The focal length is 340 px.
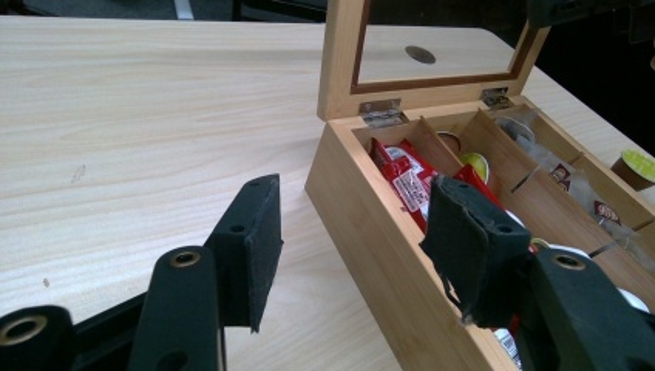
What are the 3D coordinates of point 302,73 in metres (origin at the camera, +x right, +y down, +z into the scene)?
(-0.030, -0.130, 0.390)

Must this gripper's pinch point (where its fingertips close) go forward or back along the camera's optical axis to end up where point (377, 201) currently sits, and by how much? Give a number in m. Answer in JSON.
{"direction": "forward", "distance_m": 0.083}

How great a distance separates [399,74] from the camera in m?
0.250

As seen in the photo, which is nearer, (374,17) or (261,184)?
(261,184)

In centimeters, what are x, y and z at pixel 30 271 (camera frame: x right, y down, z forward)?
(-17.0, 4.9, 19.0)

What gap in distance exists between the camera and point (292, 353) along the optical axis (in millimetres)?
199

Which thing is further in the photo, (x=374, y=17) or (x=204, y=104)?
(x=204, y=104)

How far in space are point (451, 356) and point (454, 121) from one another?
7.40 inches

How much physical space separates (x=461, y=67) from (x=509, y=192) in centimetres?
11.3

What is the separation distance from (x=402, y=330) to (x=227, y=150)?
0.194 metres

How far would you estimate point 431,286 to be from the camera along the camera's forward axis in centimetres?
17.0

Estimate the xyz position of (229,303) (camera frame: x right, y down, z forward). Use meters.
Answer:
(-0.022, 0.027, 0.076)

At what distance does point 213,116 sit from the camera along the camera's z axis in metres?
0.307

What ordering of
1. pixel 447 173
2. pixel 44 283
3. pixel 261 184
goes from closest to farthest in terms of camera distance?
1. pixel 261 184
2. pixel 44 283
3. pixel 447 173

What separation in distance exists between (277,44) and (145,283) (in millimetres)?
323

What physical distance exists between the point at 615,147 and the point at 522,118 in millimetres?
280

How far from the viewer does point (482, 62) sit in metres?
0.299

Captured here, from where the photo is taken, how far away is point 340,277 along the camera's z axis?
23.8cm

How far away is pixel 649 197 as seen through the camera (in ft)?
1.360

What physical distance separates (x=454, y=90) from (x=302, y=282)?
19.8 centimetres

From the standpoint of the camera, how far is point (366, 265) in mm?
219

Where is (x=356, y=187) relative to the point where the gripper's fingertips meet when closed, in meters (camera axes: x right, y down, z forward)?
(0.008, -0.006, 0.099)

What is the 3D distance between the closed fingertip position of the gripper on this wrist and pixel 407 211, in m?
0.087

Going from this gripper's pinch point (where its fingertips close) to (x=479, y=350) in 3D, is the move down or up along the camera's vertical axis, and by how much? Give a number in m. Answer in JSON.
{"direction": "down", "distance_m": 0.067}

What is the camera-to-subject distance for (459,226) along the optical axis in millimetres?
83

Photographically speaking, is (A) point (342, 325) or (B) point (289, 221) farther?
(B) point (289, 221)

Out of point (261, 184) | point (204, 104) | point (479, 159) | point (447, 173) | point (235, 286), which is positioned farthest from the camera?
point (204, 104)
